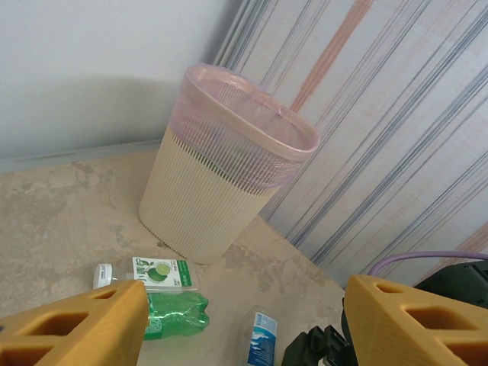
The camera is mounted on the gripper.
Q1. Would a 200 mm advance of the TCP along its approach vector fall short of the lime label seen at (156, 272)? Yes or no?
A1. yes

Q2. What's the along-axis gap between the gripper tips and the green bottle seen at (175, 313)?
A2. 0.222 m forward.

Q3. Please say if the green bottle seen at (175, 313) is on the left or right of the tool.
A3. Left, no doubt.

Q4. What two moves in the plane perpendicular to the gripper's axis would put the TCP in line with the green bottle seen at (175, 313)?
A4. You'd move 0.094 m left and 0.276 m down.

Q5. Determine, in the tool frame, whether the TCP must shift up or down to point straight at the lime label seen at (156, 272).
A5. Go down.

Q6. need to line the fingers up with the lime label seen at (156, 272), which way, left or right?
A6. I'm going with left.

